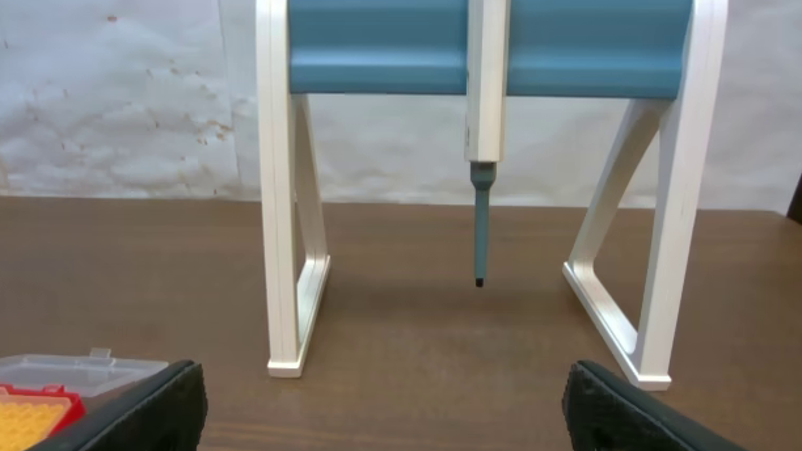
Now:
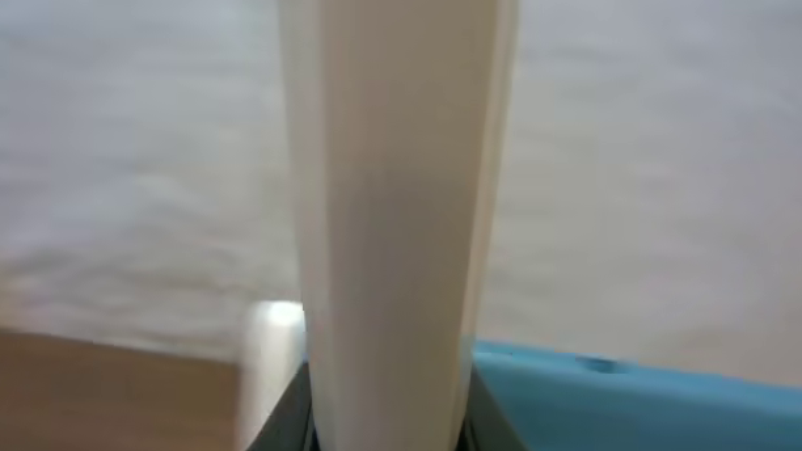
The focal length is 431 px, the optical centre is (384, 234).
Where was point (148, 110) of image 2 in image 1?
out of view
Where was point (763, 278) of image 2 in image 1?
hidden
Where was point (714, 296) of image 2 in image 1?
hidden
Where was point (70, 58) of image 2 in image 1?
out of view
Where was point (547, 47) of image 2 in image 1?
out of view
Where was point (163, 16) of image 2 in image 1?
out of view
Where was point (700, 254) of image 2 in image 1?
hidden
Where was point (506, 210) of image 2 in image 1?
hidden
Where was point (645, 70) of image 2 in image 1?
out of view
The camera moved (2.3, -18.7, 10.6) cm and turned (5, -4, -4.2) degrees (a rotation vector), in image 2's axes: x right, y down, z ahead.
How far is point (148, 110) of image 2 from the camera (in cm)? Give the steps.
In image 1: out of view, so can't triangulate
Depth ≈ 45.6 cm
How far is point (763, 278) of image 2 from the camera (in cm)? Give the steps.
In image 1: hidden, so can't triangulate
Depth ≈ 44.2 cm
